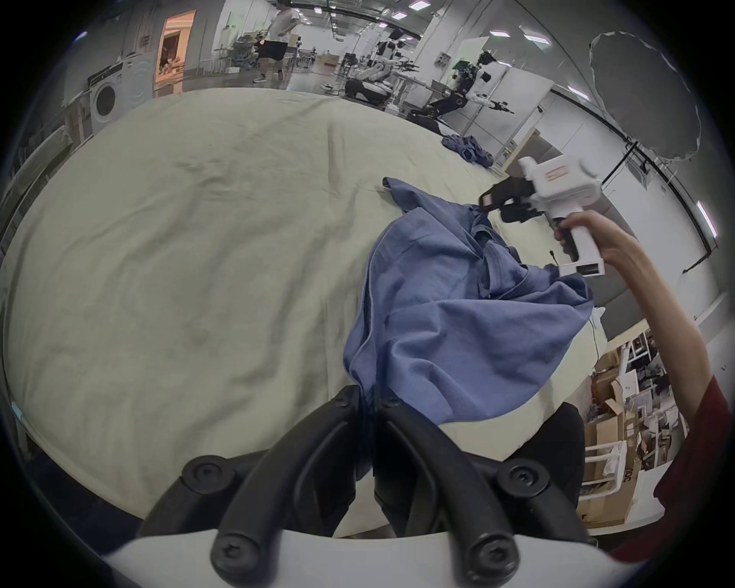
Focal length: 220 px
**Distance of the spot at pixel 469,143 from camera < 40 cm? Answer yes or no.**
No.

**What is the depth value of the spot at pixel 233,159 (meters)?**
0.235 m.

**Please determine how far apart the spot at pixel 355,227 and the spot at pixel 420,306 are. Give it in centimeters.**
11.7 cm.

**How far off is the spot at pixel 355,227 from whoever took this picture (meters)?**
0.239 m.

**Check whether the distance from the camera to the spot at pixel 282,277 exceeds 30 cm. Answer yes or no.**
No.

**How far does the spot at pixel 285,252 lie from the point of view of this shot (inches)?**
7.4 in.

